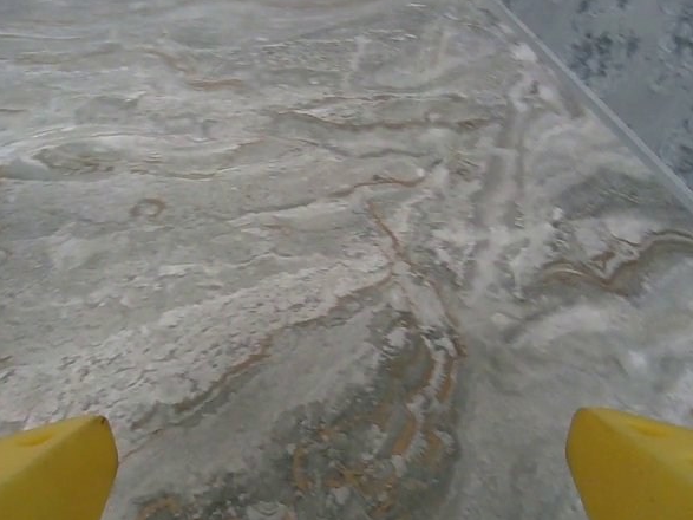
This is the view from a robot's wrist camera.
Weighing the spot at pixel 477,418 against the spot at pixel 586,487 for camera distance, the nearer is the spot at pixel 586,487.
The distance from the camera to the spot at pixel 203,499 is 0.136 metres.
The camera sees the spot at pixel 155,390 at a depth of 0.154 metres.
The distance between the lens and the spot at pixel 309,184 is 0.210 metres.
